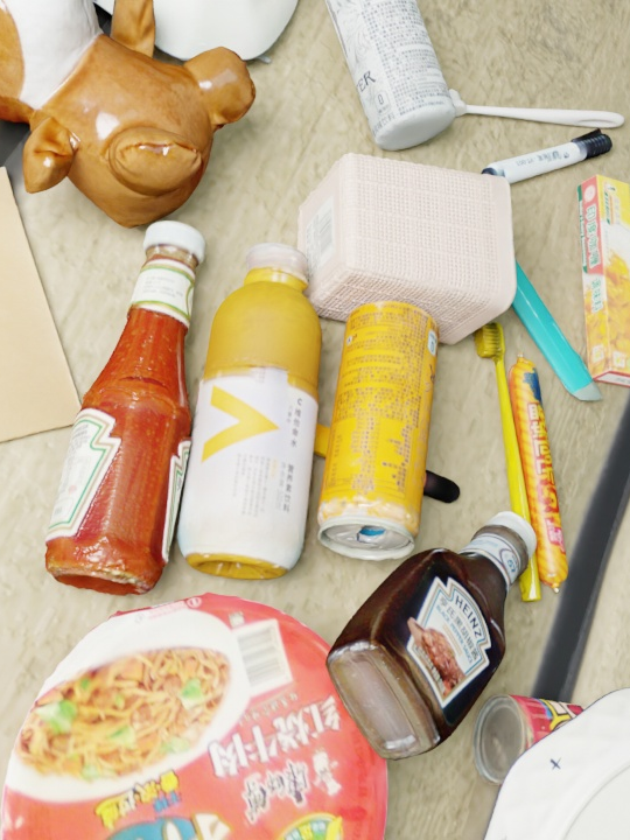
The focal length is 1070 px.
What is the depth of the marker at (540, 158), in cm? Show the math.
Edges: (485, 174), (607, 134)
True span across the view: about 9.5 cm
Span in the image = sqrt((607 - 485)^2 + (174 - 134)^2) = 128 px
Distance from the camera = focal length * true span / span in the image = 1070 * 9.5 / 128 = 79.4 cm
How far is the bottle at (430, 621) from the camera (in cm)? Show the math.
Edges: (528, 523), (361, 732)
True span across the view: about 15.1 cm
Span in the image = sqrt((528 - 361)^2 + (732 - 523)^2) = 268 px
Distance from the camera = focal length * true span / span in the image = 1070 * 15.1 / 268 = 60.3 cm
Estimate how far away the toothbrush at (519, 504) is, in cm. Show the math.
Edges: (486, 325), (537, 601)
True span across the view: about 18.7 cm
Span in the image = sqrt((537 - 486)^2 + (601 - 325)^2) = 281 px
Distance from the camera = focal length * true span / span in the image = 1070 * 18.7 / 281 = 71.2 cm
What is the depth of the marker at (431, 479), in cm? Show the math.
Edges: (315, 438), (457, 499)
True span across the view: about 9.6 cm
Span in the image = sqrt((457 - 315)^2 + (499 - 438)^2) = 155 px
Distance from the camera = focal length * true span / span in the image = 1070 * 9.6 / 155 = 66.3 cm
